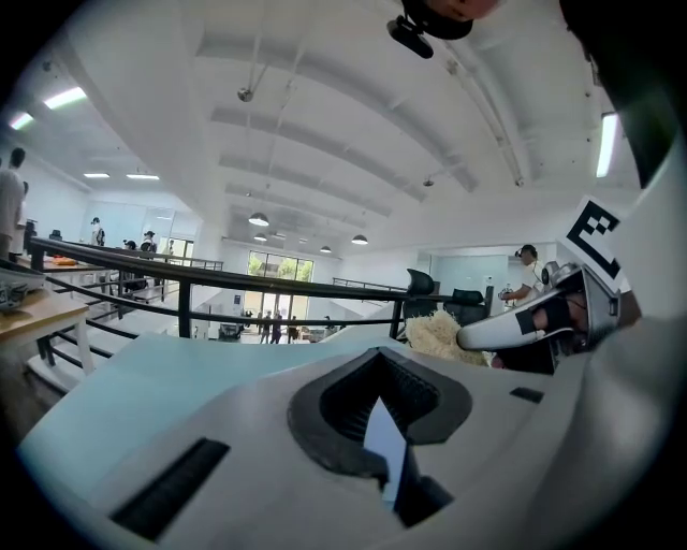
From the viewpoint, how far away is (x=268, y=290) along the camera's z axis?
0.821 metres

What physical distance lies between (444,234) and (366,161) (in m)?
2.726

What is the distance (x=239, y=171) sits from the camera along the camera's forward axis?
365.9cm

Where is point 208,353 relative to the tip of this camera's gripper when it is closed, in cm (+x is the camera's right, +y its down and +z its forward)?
(-46.4, 24.6, 32.0)

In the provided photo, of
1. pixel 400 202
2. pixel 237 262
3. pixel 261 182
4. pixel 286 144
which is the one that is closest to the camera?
pixel 286 144

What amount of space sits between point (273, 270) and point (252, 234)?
67.98 inches

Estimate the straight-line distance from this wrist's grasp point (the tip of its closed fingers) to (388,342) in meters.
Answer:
0.876

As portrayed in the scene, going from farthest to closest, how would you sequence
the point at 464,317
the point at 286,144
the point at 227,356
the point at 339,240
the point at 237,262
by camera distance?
1. the point at 339,240
2. the point at 237,262
3. the point at 286,144
4. the point at 464,317
5. the point at 227,356

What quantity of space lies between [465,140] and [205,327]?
338.96 inches

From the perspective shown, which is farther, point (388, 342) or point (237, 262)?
point (237, 262)

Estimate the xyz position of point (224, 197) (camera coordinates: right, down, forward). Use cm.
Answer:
(-408.6, -253.8, 475.4)

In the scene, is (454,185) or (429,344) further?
(454,185)

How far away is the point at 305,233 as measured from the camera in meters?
6.755

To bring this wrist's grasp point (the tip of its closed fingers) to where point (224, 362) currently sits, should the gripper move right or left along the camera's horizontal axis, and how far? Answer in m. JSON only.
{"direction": "left", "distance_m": 0.383}

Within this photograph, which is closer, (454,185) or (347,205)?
(454,185)

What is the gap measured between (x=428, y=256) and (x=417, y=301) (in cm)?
459.3

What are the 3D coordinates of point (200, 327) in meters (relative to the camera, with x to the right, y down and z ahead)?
(-4.709, 1.991, 4.256)

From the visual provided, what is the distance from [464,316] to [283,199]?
5.708m

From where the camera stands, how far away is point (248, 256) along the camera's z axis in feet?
20.233

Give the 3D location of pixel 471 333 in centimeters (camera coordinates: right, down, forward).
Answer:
(12.2, 6.0, 11.8)

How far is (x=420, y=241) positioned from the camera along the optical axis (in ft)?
14.585

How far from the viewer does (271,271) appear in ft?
21.383

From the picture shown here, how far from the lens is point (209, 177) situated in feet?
11.021

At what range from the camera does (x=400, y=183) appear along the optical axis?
3879 millimetres

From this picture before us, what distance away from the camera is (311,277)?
7.168 metres

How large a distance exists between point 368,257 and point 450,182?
12.653 ft

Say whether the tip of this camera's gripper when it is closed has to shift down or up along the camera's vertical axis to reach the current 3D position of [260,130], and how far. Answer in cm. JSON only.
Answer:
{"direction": "up", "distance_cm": 271.3}
